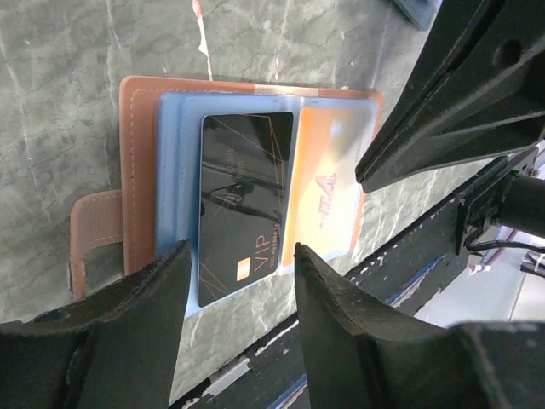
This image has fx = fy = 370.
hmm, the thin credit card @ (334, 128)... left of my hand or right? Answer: right
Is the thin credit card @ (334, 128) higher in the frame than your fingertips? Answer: yes
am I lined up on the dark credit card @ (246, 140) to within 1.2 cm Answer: no
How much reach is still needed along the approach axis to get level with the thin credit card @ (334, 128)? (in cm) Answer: 7.1 cm
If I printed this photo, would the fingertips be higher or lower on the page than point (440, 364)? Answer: higher
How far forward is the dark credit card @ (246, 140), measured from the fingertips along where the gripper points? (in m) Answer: 0.039 m
